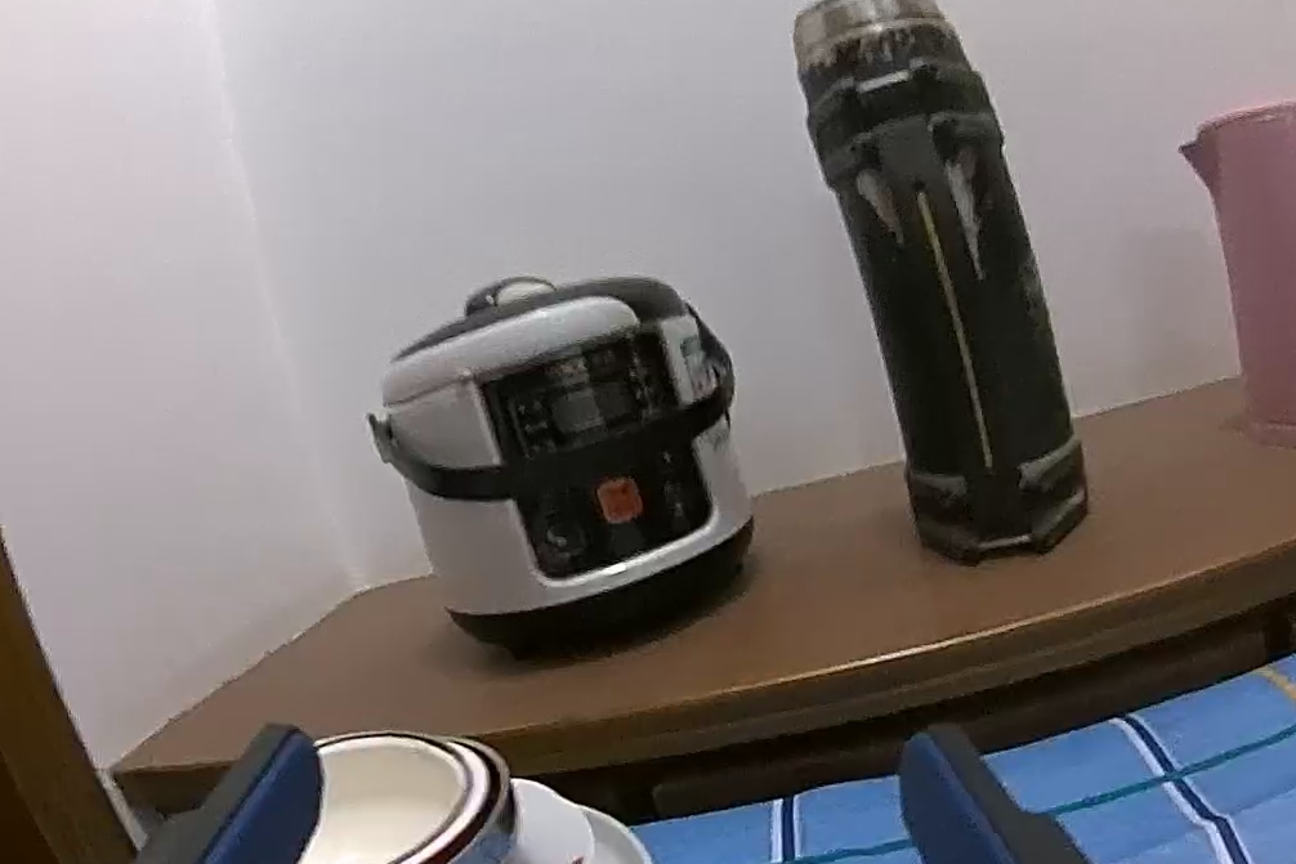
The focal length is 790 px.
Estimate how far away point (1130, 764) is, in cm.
25.4
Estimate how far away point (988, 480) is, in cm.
38.2
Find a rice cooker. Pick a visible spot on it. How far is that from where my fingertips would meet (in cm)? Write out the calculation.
Where the fingertips would meet: at (611, 737), depth ≈ 12.9 cm
Rice cooker: at (553, 432), depth ≈ 41.5 cm
Forward = object depth - fingertip depth = 41.5 - 12.9 = 28.6 cm
Right of the fingertips ≈ -2.8 cm
Down from the fingertips ≈ -8.3 cm
Total distance = sqrt(forward^2 + right^2 + down^2) = sqrt(28.6^2 + (-2.8)^2 + (-8.3)^2) = 29.9 cm
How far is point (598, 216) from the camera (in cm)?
69.7
